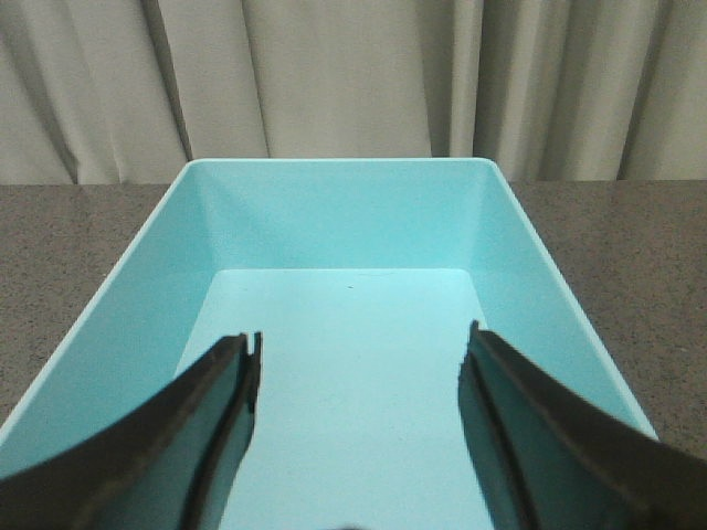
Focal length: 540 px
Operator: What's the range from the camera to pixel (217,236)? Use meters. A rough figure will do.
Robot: Roughly 0.46 m.
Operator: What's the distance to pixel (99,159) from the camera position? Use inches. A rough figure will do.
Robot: Roughly 25 in.
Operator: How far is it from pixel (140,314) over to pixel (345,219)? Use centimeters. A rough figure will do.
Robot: Roughly 18 cm.
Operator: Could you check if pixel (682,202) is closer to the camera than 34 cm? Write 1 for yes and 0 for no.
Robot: 0
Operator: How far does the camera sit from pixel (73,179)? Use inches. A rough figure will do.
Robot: Roughly 25 in.
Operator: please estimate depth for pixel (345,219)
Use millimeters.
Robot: Roughly 449 mm.
